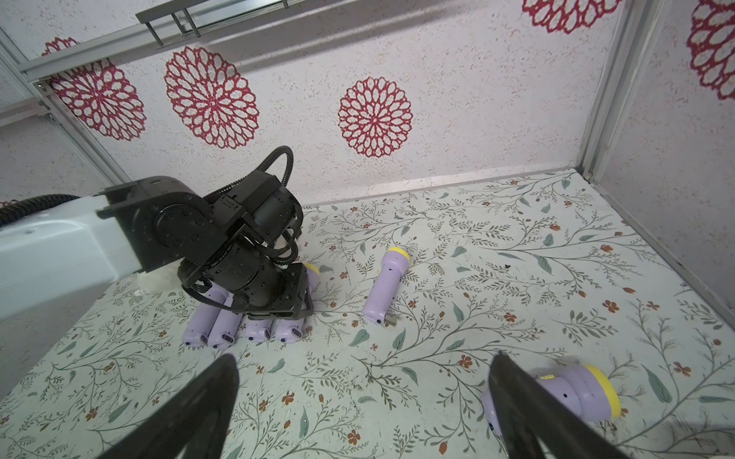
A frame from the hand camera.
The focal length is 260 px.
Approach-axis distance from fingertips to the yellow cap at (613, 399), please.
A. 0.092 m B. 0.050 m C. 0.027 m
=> A
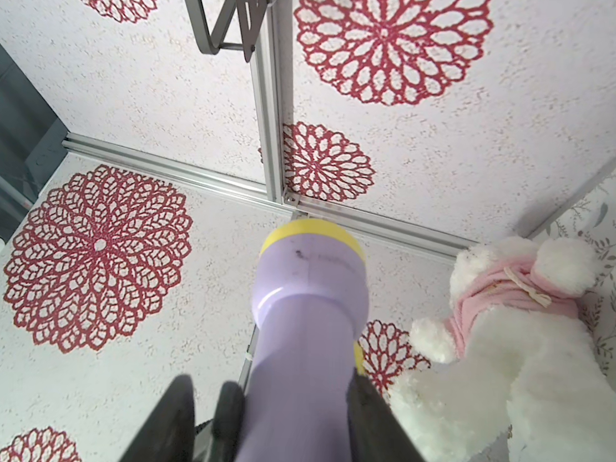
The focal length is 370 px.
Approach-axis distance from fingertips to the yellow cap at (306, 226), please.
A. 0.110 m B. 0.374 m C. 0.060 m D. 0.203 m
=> C
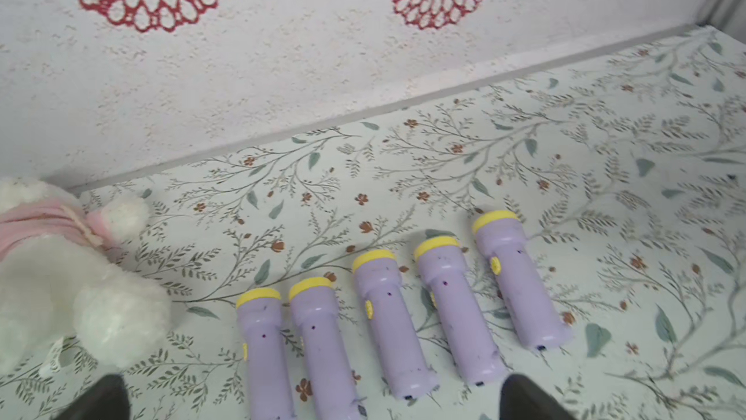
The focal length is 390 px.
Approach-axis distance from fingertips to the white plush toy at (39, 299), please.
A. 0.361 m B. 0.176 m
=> B
